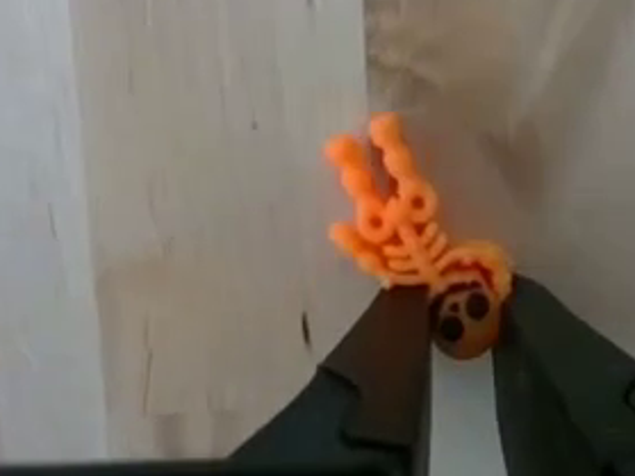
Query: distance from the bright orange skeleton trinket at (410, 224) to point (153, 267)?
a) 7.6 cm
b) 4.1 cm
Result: b) 4.1 cm
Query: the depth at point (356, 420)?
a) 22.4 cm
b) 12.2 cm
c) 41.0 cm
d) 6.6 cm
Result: d) 6.6 cm
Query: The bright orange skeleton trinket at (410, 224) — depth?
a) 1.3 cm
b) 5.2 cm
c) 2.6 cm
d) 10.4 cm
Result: d) 10.4 cm
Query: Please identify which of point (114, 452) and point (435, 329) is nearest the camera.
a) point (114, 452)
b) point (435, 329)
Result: b) point (435, 329)
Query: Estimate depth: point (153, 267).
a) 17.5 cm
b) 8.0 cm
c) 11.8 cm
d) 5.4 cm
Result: c) 11.8 cm
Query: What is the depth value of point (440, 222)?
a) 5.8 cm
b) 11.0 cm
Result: b) 11.0 cm
